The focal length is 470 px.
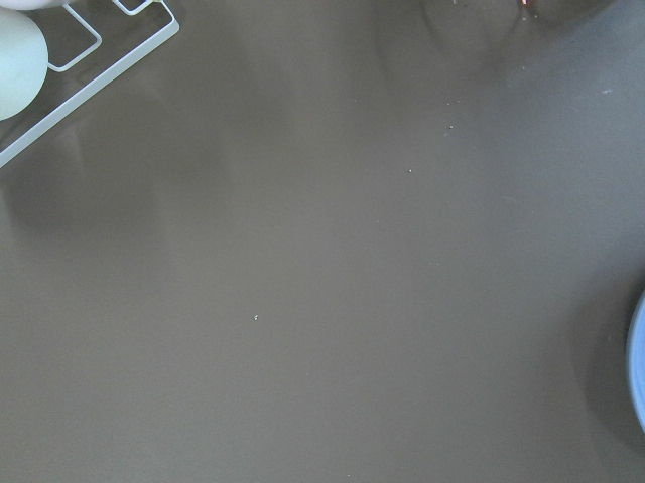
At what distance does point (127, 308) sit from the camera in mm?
375

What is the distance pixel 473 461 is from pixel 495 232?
18.4 centimetres

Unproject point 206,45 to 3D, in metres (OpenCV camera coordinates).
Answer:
(-0.095, -0.162, 0.382)

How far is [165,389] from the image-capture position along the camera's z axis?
0.373m

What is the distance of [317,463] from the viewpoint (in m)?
0.372

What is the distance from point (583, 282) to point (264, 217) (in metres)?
0.262

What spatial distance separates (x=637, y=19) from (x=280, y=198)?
1.087ft

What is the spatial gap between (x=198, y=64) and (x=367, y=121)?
145mm

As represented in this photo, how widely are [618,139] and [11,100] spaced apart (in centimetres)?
44.6

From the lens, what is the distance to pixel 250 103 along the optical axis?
381 mm

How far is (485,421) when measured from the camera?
374 mm

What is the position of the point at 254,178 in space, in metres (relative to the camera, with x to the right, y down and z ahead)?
(-0.055, -0.053, 0.379)

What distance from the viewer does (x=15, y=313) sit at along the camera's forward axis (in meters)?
0.374

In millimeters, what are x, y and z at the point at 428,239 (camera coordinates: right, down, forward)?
(85, -3, 379)

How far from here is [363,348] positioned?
0.375 m

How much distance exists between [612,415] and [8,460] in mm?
484

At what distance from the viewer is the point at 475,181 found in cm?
38.0

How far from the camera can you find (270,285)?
37.6 centimetres
